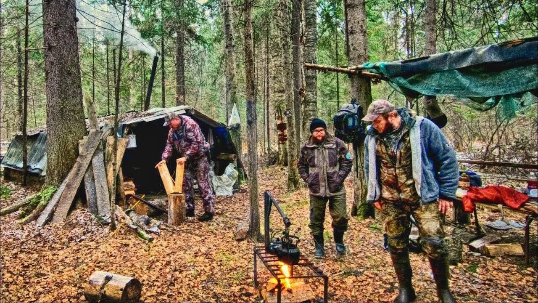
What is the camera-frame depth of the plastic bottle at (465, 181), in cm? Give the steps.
Opposite edges: (464, 172), (464, 189)
Actual span across the line of sight ≈ 37.4 cm
Apparent span = 189 − 172 = 17 px
Focal length ≈ 290 px
Distance from the camera = focal length × actual span / apparent span = 290 × 37.4 / 17 = 638.0 cm
